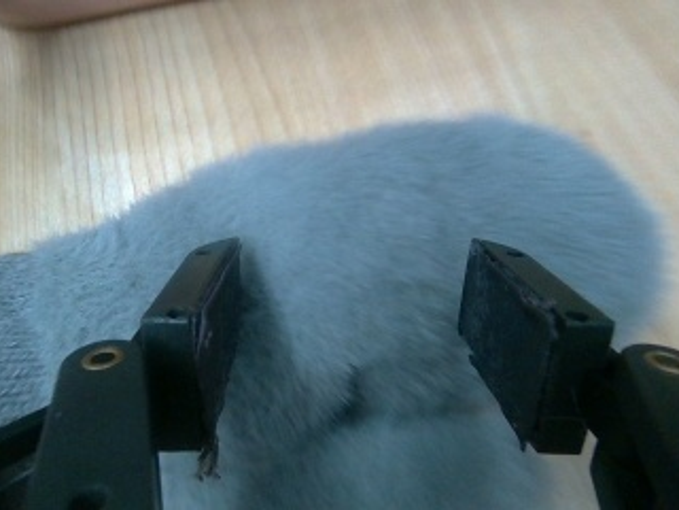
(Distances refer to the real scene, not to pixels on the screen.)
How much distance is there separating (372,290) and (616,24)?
0.521 feet

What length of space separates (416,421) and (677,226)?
11.1 centimetres

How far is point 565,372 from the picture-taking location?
0.236 ft

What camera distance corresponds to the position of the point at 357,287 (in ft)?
0.337

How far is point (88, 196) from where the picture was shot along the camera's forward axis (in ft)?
0.478

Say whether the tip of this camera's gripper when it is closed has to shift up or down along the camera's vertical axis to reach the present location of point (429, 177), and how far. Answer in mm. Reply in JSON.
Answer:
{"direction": "up", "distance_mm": 29}

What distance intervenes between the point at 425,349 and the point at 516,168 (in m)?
0.059

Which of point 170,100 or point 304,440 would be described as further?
point 170,100

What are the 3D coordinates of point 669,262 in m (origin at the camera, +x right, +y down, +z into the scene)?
(0.098, 0.002, 0.144)

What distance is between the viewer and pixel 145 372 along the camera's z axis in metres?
0.061

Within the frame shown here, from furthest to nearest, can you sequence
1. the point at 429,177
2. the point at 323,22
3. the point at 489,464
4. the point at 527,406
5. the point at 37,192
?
the point at 323,22 > the point at 37,192 > the point at 429,177 > the point at 489,464 > the point at 527,406

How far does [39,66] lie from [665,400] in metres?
0.209

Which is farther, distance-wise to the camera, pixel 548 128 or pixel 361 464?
pixel 548 128

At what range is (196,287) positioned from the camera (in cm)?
7.7

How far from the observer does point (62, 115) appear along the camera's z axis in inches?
6.24

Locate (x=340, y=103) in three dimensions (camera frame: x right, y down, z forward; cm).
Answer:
(0.0, -5.4, 16.4)

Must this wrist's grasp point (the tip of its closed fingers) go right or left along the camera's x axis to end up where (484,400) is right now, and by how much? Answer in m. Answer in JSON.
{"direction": "right", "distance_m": 0.031}

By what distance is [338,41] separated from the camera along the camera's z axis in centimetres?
17.6

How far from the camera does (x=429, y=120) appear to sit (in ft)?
0.534

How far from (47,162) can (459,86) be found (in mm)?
147

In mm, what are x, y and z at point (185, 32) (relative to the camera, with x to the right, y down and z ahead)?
(-60, -87, 176)

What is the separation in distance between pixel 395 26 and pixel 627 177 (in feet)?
0.323

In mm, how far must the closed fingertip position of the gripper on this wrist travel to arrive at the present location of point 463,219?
35

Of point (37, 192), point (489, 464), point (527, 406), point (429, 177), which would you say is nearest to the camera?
point (527, 406)

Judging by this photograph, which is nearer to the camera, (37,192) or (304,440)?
(304,440)

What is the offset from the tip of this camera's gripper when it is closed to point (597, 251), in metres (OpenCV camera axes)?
(0.066, -0.009, 0.012)

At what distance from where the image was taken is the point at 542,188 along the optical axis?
0.125 m
